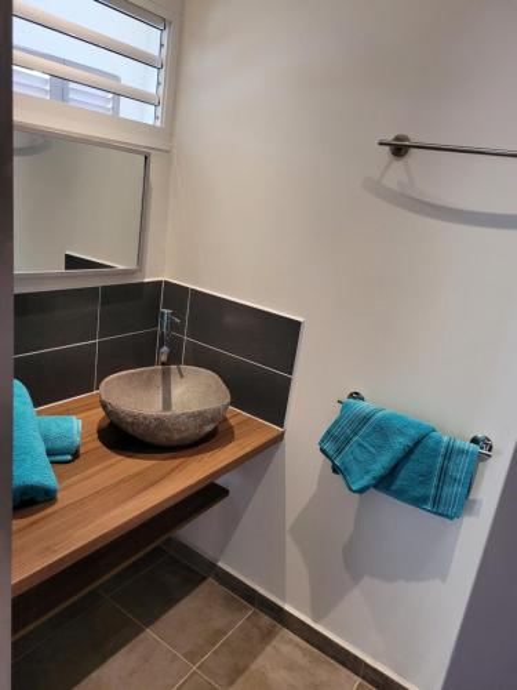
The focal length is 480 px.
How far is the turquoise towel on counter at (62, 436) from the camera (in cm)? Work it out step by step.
Endpoints: (59, 415), (59, 463)
True size: about 13.1 cm
Size in pixels = 463 - 415 = 48 px
Distance = focal length * true size / size in pixels = 480 * 13.1 / 48 = 131.0 cm
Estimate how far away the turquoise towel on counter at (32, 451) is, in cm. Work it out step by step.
Endpoints: (16, 379), (16, 508)
True size: about 29.8 cm
Size in pixels = 508 - 379 = 129 px
Distance = focal length * true size / size in pixels = 480 * 29.8 / 129 = 110.9 cm
